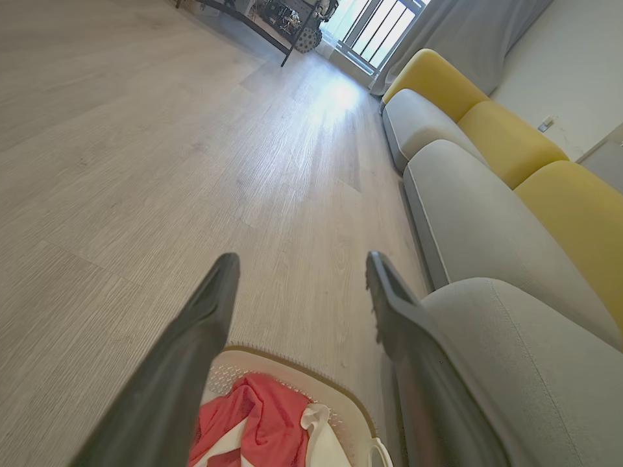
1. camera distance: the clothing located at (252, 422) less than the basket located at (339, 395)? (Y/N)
Y
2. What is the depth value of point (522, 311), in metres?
Depth: 0.589 metres.
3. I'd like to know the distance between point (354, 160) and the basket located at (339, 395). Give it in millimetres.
1371 millimetres or so.
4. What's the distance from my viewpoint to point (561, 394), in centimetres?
Its depth is about 46.1 centimetres.
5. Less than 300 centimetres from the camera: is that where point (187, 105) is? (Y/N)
Y
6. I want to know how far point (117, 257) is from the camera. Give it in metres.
Point (117, 257) sits about 0.597 metres away.
